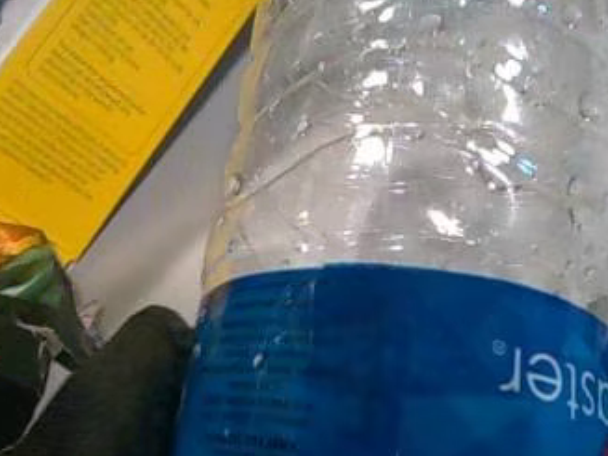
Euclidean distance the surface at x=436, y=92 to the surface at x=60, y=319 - 0.07 m
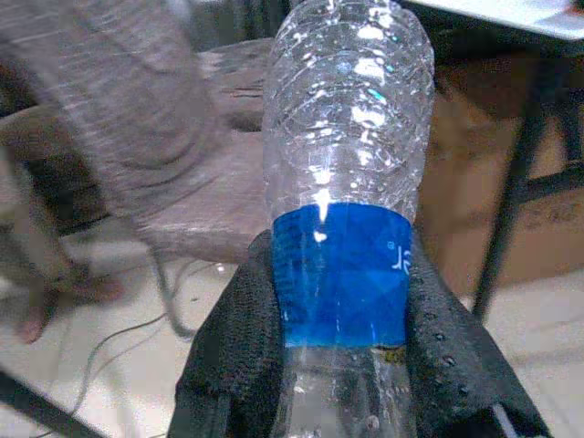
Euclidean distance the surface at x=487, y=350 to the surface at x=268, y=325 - 0.04 m
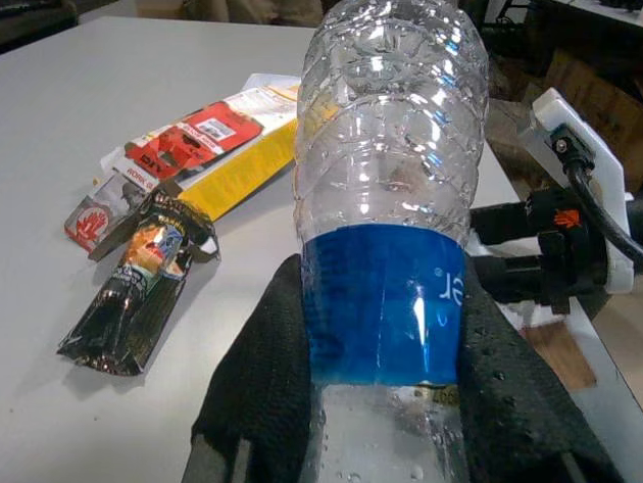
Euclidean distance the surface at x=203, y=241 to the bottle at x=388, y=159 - 0.20 m
